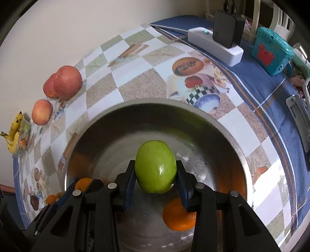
Next, the distance between the white power strip located at (215, 44) and the green fruit located at (156, 166). Answer: 0.216 m
Which one is less deep in the scene, the white power strip located at (215, 44) or the green fruit located at (156, 166)? Answer: the green fruit
Which of the spot at pixel (105, 51) or the spot at pixel (158, 218) is the shorter distance from the camera? Answer: the spot at pixel (158, 218)
